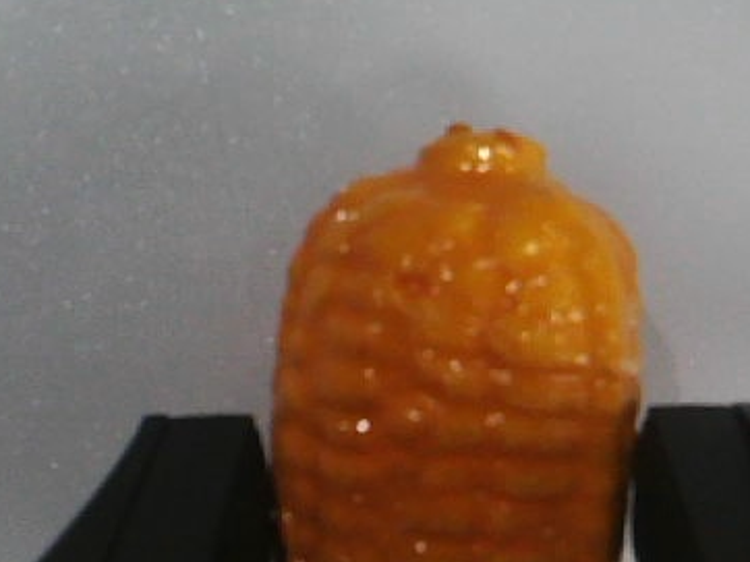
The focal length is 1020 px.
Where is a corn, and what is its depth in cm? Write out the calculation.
Position in the image: (454, 382)
Endpoints: (274, 429), (632, 429)
Span in the image = 632 - 274 = 358 px
Physical span ≈ 3.7 cm
Depth = focal length × physical span / span in the image = 1020 × 3.7 / 358 = 10.5 cm
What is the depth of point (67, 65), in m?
0.145
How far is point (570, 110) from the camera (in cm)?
14.8
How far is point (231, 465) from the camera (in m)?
0.099
